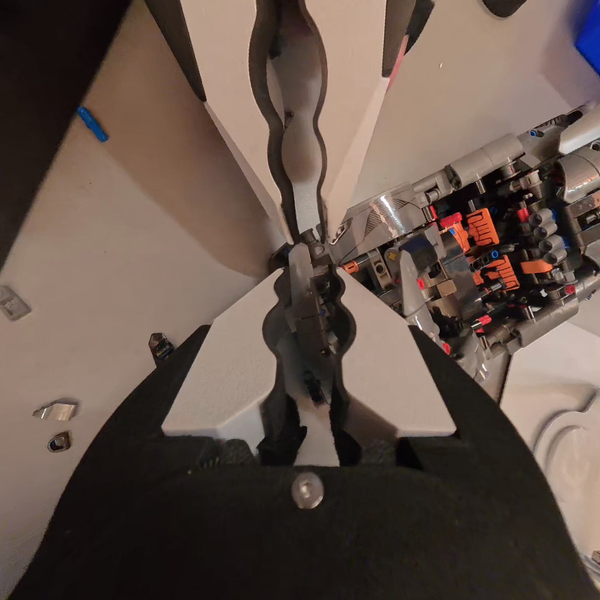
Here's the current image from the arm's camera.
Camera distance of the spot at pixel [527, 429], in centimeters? 22.1 cm.
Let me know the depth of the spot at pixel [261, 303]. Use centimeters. 10.4 cm.
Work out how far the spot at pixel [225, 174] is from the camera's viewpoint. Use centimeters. 16.6 cm.
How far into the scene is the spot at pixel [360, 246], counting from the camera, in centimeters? 14.5 cm.
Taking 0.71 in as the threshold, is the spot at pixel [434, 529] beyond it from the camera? Yep.
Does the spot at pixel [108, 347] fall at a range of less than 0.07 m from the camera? Nope.
